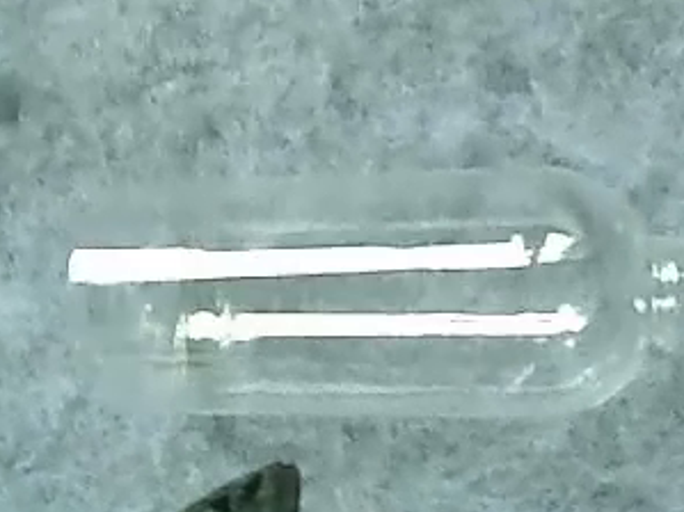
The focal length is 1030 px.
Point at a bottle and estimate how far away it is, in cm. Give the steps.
Position in the image: (447, 293)
Opposite edges: (407, 174), (407, 414)
Span in the image = 414 − 174 = 240 px
Actual span ≈ 4.7 cm
Distance from the camera = focal length × actual span / span in the image = 1030 × 4.7 / 240 = 20.2 cm
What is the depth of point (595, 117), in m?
0.19
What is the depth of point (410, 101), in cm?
19.5
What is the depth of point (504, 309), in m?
0.19
